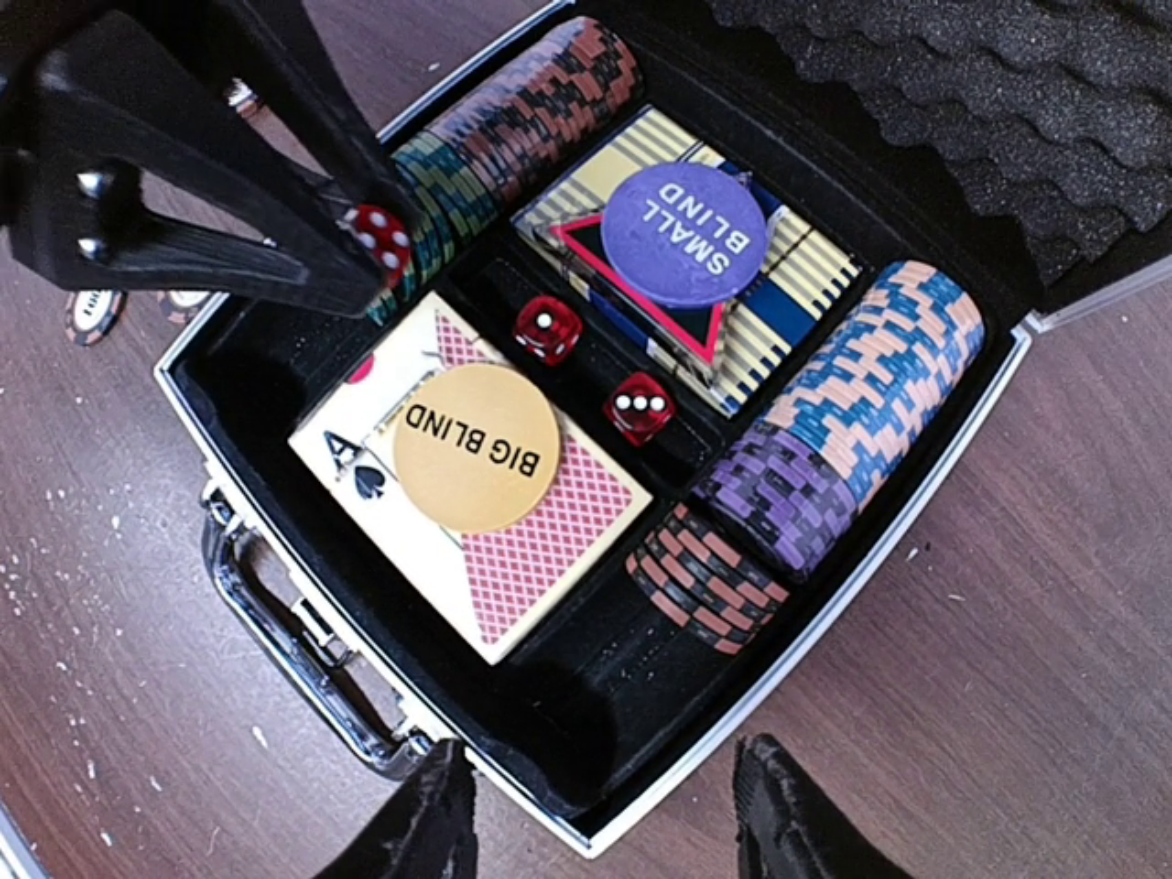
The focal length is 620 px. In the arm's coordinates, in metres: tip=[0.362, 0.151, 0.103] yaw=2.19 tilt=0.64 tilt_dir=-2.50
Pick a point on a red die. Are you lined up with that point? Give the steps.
Red die: at (641, 407)
Where the gripper would land if it went straight down: (610, 683)
Gap right in the image ≈ 0.011 m
Gap up in the image ≈ 0.079 m
Image right, in the arm's axes = (cos(yaw), sin(yaw)) = (cos(2.19), sin(2.19)) = (-0.580, 0.814)
Image up, in the arm's axes = (-sin(yaw), cos(yaw)) = (-0.814, -0.580)
Move = gap right × image right + gap up × image up = 0.011 × (-0.580, 0.814) + 0.079 × (-0.814, -0.580) = (-0.071, -0.037) m
New position = tip + move = (0.362, 0.151) + (-0.071, -0.037) = (0.291, 0.114) m
Length of the move = √((-0.071)² + (-0.037)²) = 0.080 m
Lined up (within 0.02 m)? 0.080 ≥ 0.02, so no
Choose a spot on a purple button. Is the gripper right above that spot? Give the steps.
Purple button: at (685, 233)
Where the gripper would land if it went straight down: (610, 683)
Gap right in the image ≈ 0.024 m
Gap up in the image ≈ 0.124 m
Image right, in the arm's axes = (cos(yaw), sin(yaw)) = (cos(2.19), sin(2.19)) = (-0.580, 0.814)
Image up, in the arm's axes = (-sin(yaw), cos(yaw)) = (-0.814, -0.580)
Move = gap right × image right + gap up × image up = 0.024 × (-0.580, 0.814) + 0.124 × (-0.814, -0.580) = (-0.115, -0.052) m
New position = tip + move = (0.362, 0.151) + (-0.115, -0.052) = (0.247, 0.099) m
Length of the move = √((-0.115)² + (-0.052)²) = 0.126 m
Lined up (within 0.02 m)? 0.126 ≥ 0.02, so no
